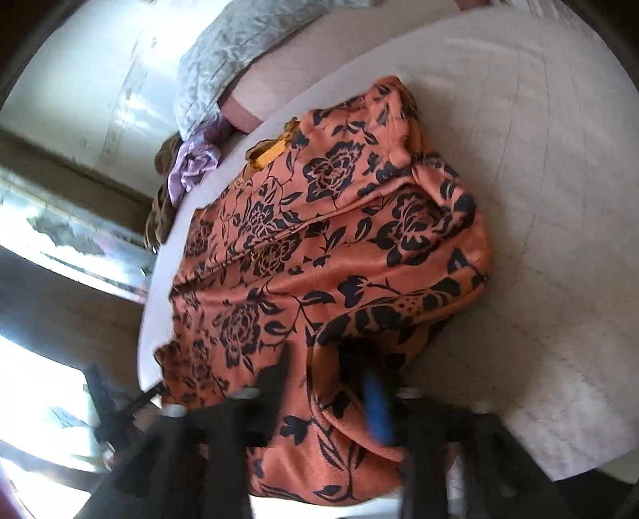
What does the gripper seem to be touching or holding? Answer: It seems to be touching or holding a piece of patterned orange cloth with dark flowers.
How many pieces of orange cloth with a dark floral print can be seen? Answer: Just one.
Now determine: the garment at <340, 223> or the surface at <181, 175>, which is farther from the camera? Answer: the surface at <181, 175>
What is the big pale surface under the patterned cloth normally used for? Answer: It looks like a bed, which is normally used for sleeping or resting.
